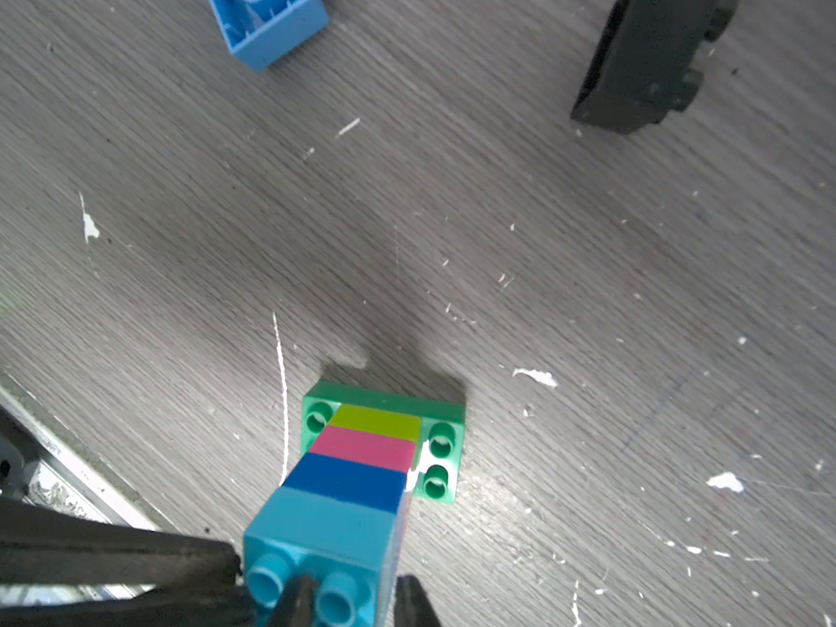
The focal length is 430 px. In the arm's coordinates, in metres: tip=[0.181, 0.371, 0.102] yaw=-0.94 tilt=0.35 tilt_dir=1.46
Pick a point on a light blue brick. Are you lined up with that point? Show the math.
Light blue brick: pixel (313, 534)
Where the gripper would land: (364, 595)
Error right in the picture ≈ -0.013 m
Error up in the picture ≈ 0.009 m
Picture right, in the arm's axes = (cos(yaw), sin(yaw)) = (cos(-0.94), sin(-0.94)) = (0.590, -0.808)
Picture up, in the arm's axes = (-sin(yaw), cos(yaw)) = (0.808, 0.590)
Move = error right × picture right + error up × picture up = -0.013 × (0.590, -0.808) + 0.009 × (0.808, 0.590) = (0.000, 0.016) m
Goal = tip + move = (0.181, 0.371) + (0.000, 0.016) = (0.181, 0.387) m
Distance to move = √(0.000² + 0.016²) = 0.016 m
Lined up (within 0.02 m)? 0.016 < 0.02, so yes
